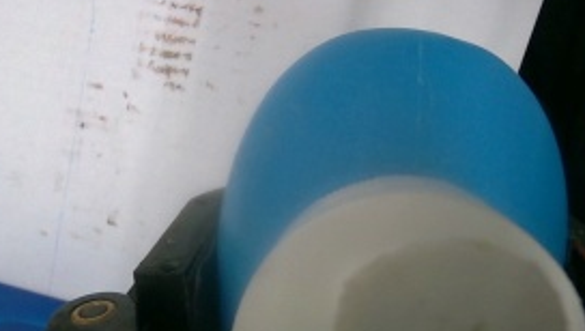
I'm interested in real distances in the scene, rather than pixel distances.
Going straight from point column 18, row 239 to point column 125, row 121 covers 5.3 in.
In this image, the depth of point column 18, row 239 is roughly 15.1 in.
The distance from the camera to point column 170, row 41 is 13.6 in.
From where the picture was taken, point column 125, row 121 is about 14.1 in away.
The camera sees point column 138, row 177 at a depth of 14.3 in.
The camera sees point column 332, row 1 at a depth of 12.9 in.
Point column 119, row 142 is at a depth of 14.2 in.
